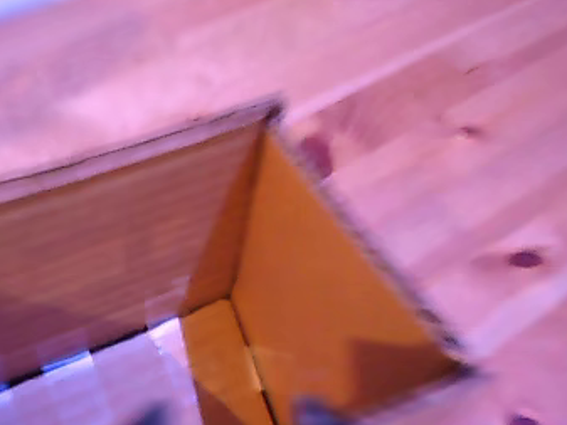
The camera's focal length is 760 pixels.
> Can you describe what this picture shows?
An open cardboard box stands on a wooden surface with visible knots, seen from above and slightly blurred. Its inner walls look orange-brown, and there is a pale, shiny area with a checked look at the lower left. Dark tips, probably from the gripper, show at the bottom edge.
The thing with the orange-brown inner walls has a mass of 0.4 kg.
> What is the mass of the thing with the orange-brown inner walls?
0.4 kg
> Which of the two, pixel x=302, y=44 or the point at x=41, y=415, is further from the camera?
pixel x=302, y=44
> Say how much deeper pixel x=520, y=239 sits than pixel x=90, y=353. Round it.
10 cm
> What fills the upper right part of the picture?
It is a wooden surface made of planks with dark knots.
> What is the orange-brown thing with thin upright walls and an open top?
A cardboard box
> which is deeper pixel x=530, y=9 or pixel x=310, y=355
pixel x=530, y=9
